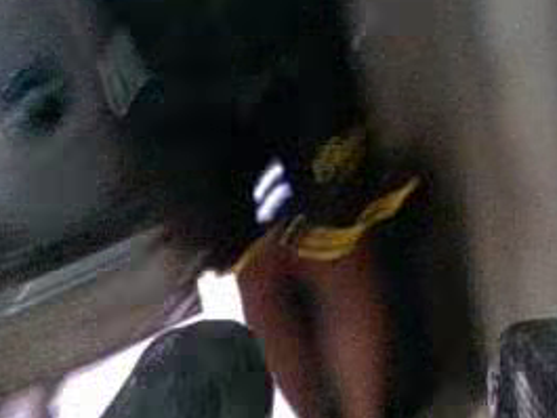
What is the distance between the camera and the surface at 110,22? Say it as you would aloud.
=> one hundred centimetres
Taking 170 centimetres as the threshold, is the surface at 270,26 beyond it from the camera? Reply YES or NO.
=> NO
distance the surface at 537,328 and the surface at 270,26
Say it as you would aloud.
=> ninety-three centimetres
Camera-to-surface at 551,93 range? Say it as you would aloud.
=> one hundred seven centimetres
